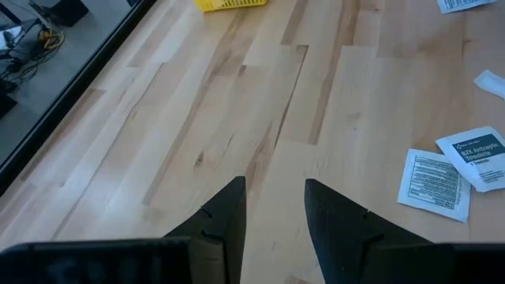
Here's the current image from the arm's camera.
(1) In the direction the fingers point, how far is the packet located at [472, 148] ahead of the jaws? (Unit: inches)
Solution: Approximately 4.5 inches
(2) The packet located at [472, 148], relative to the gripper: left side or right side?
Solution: Right
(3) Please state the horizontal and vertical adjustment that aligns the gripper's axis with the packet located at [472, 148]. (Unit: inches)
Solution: 7.2 inches right, 1.0 inches down
